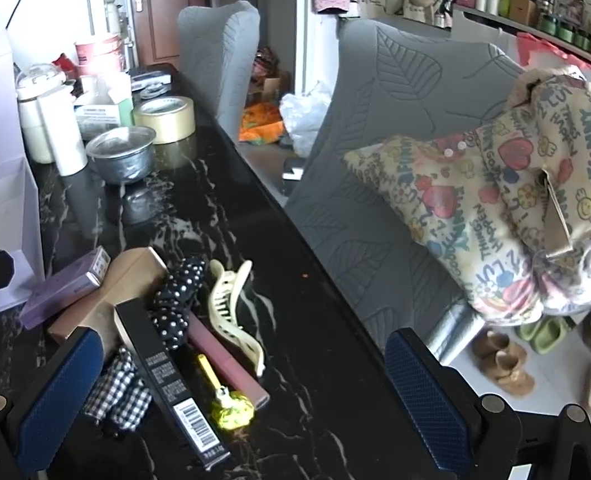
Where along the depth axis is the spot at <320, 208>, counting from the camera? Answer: 550 millimetres
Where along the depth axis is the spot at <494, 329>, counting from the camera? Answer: 1055 millimetres
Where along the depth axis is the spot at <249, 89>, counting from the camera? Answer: 2239 millimetres
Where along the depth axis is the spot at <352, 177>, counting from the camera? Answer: 504 millimetres
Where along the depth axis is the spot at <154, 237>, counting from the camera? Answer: 337 millimetres
